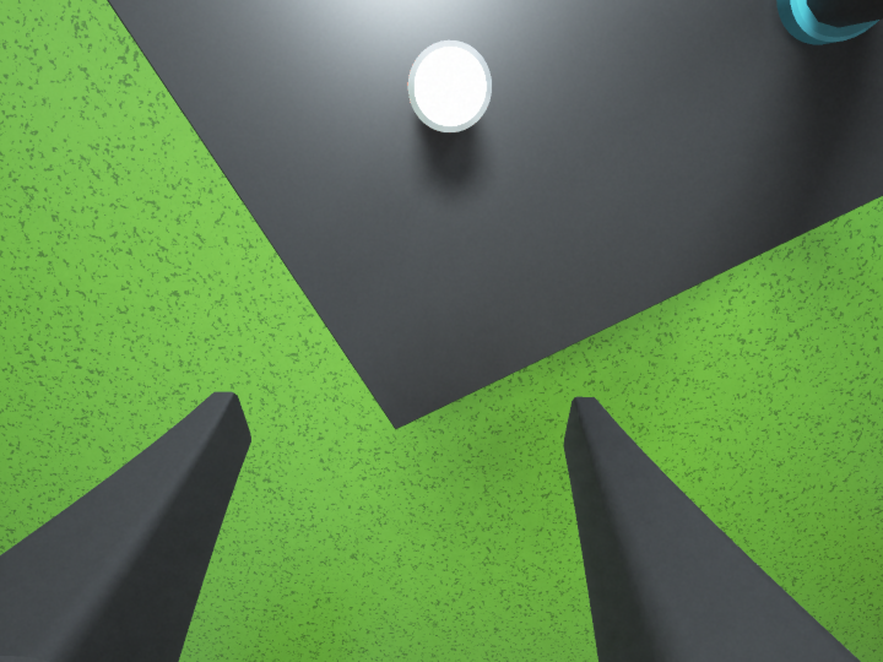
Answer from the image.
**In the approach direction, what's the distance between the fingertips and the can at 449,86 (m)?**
Around 0.278 meters forward.

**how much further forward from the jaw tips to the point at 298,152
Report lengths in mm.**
Still 388 millimeters.

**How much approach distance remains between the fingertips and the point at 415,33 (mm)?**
That'd be 418 millimeters.

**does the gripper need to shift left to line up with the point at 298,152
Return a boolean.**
True

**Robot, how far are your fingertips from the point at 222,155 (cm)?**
43.9 centimeters from the fingertips.

